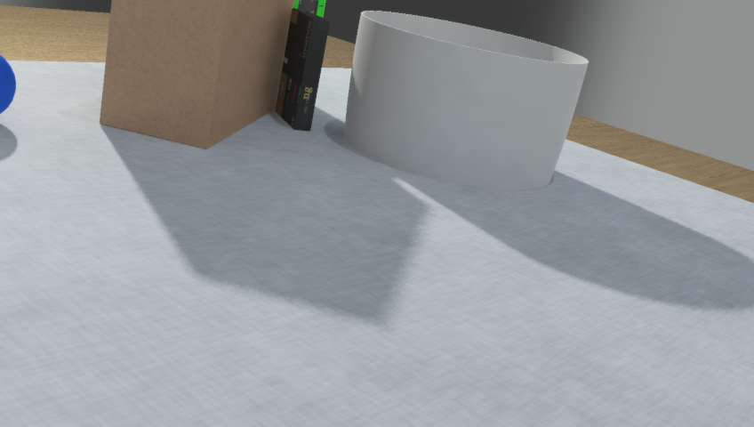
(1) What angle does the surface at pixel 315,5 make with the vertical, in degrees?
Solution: 0
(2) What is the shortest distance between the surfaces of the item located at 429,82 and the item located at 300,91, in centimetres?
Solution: 2.3
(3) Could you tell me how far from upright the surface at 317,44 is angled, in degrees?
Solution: 0
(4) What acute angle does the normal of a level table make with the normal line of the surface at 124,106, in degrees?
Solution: 90
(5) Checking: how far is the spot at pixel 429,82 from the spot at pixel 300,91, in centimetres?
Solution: 12.1
